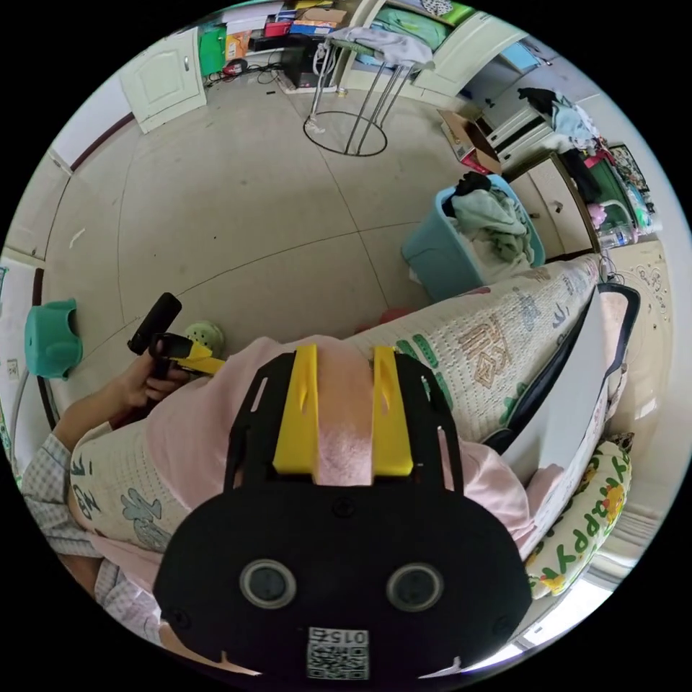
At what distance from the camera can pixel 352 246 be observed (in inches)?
26.17

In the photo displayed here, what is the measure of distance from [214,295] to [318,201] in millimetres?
493

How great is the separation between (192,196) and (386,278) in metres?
0.829

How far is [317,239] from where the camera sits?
633 mm

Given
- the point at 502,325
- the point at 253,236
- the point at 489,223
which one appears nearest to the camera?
the point at 502,325

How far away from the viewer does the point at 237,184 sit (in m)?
0.545

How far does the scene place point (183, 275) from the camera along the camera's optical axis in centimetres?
52.1

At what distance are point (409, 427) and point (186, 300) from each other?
736 millimetres

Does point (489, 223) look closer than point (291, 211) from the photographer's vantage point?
Yes

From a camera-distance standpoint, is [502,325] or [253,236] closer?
[502,325]

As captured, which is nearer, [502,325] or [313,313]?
[502,325]

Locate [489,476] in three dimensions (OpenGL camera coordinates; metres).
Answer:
(0.149, -0.134, -0.153)

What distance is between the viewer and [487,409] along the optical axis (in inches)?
8.38

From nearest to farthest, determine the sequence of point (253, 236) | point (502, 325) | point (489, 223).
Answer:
point (502, 325), point (489, 223), point (253, 236)

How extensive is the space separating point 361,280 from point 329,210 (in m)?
0.295

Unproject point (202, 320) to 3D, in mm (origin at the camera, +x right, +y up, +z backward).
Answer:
(-458, 87, -543)

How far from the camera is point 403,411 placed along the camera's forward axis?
0.076m

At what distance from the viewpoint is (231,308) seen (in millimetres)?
568

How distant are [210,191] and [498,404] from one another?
3.355 feet

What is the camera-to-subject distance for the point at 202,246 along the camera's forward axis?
533 millimetres

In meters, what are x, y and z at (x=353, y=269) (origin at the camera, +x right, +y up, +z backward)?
(0.023, 0.272, -0.668)

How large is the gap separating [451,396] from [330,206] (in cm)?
74.1

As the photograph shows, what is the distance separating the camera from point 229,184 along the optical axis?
536 millimetres
